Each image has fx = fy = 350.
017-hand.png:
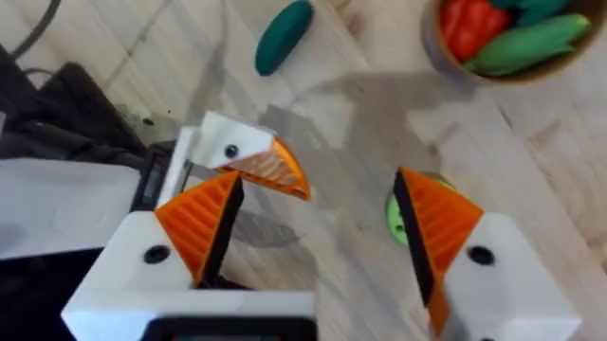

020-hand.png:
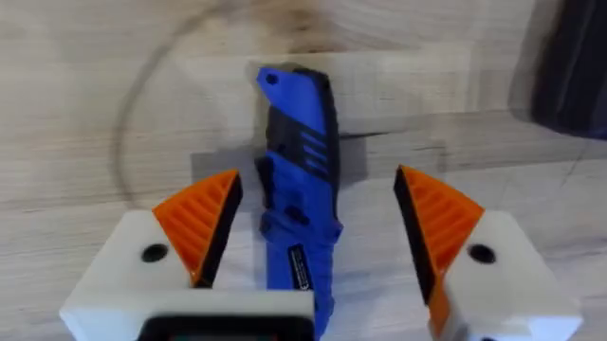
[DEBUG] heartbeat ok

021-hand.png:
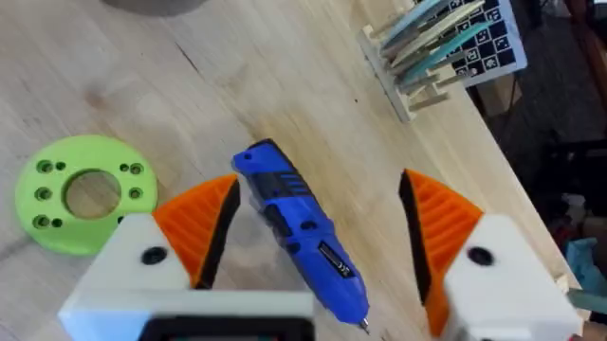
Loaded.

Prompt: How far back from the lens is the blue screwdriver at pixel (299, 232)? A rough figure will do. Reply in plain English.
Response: Measured from the camera, the blue screwdriver at pixel (299, 232) is 274 mm away.

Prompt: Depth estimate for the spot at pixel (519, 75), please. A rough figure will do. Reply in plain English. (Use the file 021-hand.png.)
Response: Along the camera's viewing axis, the spot at pixel (519, 75) is 2245 mm out.

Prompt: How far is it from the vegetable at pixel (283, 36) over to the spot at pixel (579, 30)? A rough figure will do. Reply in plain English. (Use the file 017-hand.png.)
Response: The distance of the vegetable at pixel (283, 36) from the spot at pixel (579, 30) is about 261 mm.

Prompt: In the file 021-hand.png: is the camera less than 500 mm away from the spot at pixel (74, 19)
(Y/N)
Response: Y

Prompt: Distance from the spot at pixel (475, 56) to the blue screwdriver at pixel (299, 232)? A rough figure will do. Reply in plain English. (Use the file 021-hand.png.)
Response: In the real scene, the blue screwdriver at pixel (299, 232) and the spot at pixel (475, 56) are separated by 1298 mm, point to point.

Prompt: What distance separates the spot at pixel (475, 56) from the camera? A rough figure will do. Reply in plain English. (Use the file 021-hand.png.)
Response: The distance from the camera to the spot at pixel (475, 56) is 1306 mm.

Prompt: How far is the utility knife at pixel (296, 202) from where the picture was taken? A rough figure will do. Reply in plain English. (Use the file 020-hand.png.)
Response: The photo places the utility knife at pixel (296, 202) at a depth of 215 mm.

